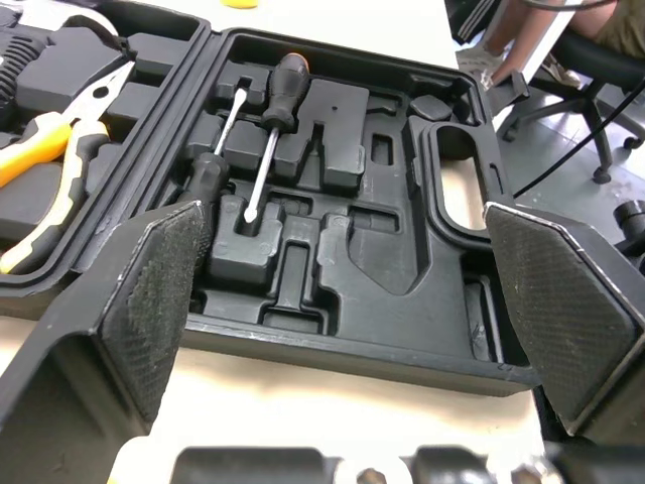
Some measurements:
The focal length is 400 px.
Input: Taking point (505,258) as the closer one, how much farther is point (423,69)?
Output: 18.4 centimetres farther.
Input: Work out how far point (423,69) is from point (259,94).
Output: It's about 11.8 centimetres.
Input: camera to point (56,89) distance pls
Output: I'd estimate 21.1 centimetres.
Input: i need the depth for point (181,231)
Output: Roughly 8.6 centimetres from the viewpoint.
